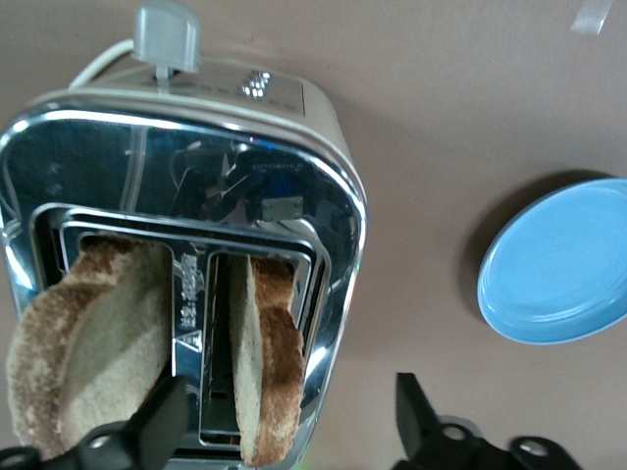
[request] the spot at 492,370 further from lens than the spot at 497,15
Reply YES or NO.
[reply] YES.
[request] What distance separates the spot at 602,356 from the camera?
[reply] ~47.3 centimeters.
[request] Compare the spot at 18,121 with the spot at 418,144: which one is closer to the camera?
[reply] The spot at 18,121.
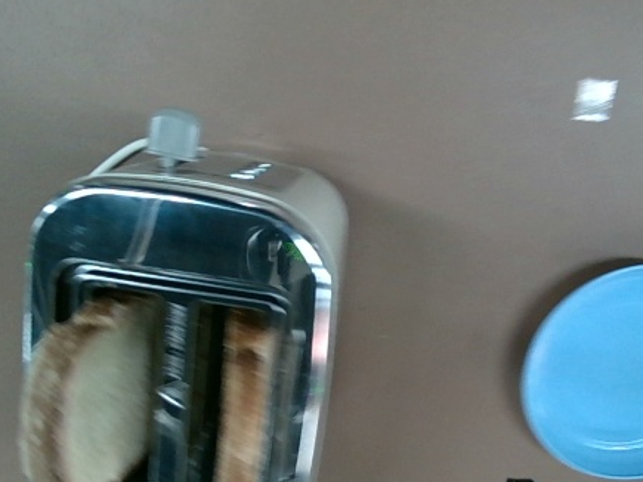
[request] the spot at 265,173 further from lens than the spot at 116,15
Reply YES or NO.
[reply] NO.
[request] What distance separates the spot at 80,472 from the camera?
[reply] ~27.5 centimeters.
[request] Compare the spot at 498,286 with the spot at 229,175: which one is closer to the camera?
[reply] The spot at 229,175.
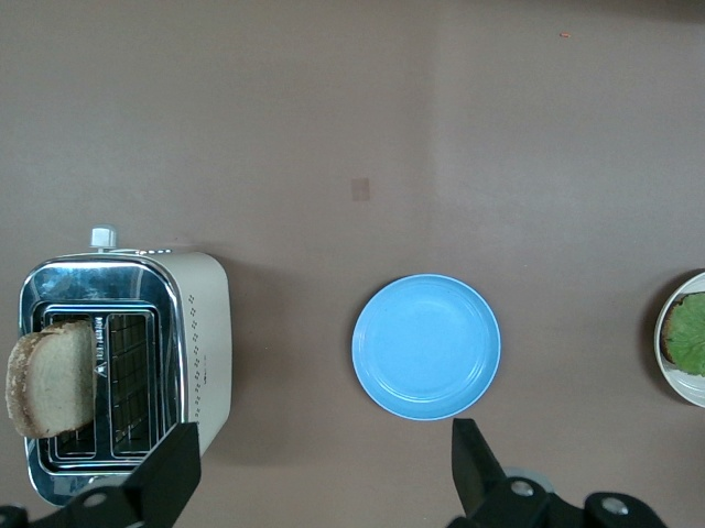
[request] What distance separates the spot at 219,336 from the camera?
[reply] ~51.3 centimeters.
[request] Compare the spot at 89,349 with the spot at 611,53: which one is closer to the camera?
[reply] The spot at 89,349.
